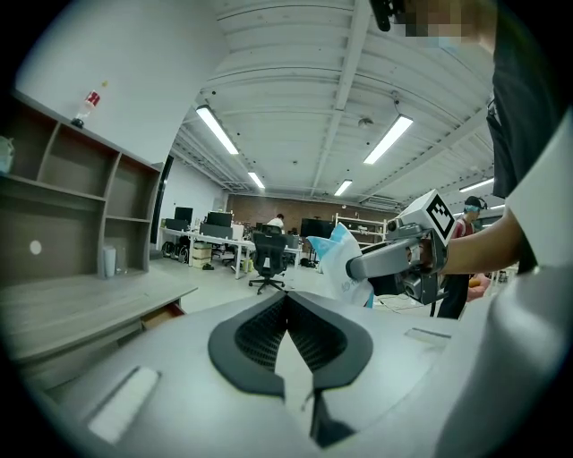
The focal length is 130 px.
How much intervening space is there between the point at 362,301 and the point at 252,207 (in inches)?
201.29

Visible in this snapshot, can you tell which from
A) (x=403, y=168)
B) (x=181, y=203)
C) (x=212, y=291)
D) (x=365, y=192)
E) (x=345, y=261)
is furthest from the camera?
(x=365, y=192)

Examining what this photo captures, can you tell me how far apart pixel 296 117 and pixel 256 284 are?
304.2 centimetres

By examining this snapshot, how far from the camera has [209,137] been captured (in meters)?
2.42

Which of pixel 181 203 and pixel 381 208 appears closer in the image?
pixel 181 203

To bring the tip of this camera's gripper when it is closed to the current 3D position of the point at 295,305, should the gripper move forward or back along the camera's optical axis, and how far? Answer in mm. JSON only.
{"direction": "back", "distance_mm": 23}

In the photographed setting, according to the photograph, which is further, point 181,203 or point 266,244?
point 181,203

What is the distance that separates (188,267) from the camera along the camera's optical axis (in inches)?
99.33

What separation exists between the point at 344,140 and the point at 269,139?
4.928 feet

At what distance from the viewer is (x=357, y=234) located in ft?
15.28

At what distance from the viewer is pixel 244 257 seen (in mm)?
3353

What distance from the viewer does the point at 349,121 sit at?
1715mm

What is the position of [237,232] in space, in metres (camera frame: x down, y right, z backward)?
(0.129, -0.985, -2.662)

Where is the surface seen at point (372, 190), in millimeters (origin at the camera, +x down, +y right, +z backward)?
(-1192, 2931, -4061)

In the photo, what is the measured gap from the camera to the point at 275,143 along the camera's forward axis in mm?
2630

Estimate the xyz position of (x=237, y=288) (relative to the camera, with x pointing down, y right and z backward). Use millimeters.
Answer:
(1070, -820, -2101)

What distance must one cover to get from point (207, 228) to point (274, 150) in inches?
91.41

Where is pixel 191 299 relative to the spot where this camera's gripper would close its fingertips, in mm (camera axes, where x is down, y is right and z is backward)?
(916, -1255, -1320)

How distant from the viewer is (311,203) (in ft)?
16.29

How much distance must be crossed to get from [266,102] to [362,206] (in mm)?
4660

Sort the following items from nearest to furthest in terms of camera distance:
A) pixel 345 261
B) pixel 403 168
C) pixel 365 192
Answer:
pixel 345 261 → pixel 403 168 → pixel 365 192

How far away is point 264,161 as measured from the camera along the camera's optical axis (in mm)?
3416

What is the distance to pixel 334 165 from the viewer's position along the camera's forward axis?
10.350 feet

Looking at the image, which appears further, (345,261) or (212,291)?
(212,291)

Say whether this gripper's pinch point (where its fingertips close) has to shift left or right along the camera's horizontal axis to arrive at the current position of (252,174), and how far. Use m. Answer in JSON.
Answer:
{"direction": "left", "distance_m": 0.936}

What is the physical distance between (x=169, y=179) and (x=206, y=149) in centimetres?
139.8

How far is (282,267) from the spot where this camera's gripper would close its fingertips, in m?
2.11
